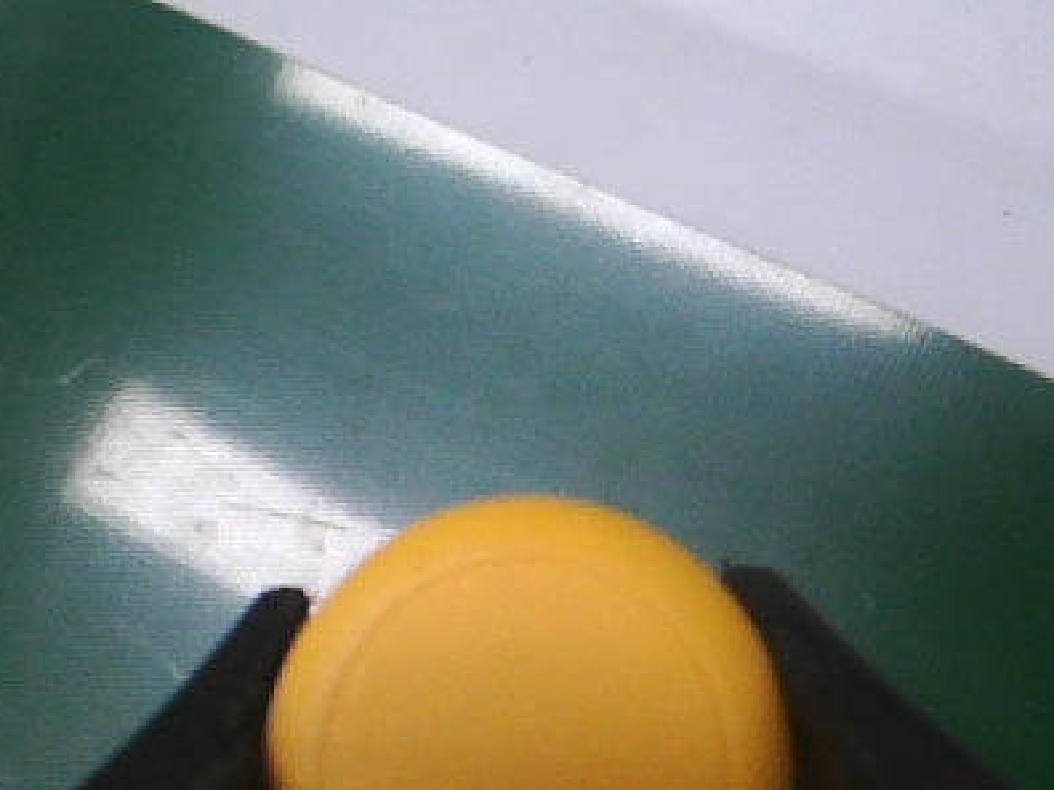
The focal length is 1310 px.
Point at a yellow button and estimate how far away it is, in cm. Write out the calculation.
Pixel: (528, 746)
Opposite edges: (270, 744), (789, 744)
Span in the image = 789 - 270 = 519 px
Physical span ≈ 3.6 cm
Distance = focal length · physical span / span in the image = 1310 · 3.6 / 519 = 9.1 cm
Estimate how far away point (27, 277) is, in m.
0.211
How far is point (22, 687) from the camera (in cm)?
19.0
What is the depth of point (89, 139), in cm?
21.8
